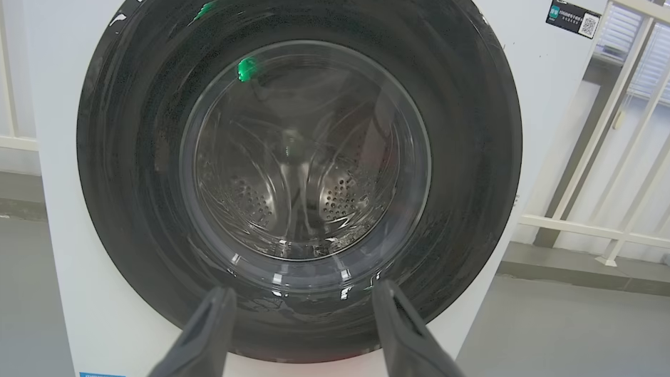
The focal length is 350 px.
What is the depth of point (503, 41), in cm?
35.1
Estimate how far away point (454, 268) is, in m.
0.411
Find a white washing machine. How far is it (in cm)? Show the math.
Pixel: (296, 126)
Opposite edges: (46, 202), (524, 202)
Apparent size = 524 − 46 = 478 px
True size ≈ 56.0 cm
Depth = focal length × true size ÷ apparent size = 350 × 56.0 ÷ 478 = 41.0 cm
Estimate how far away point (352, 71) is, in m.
0.346
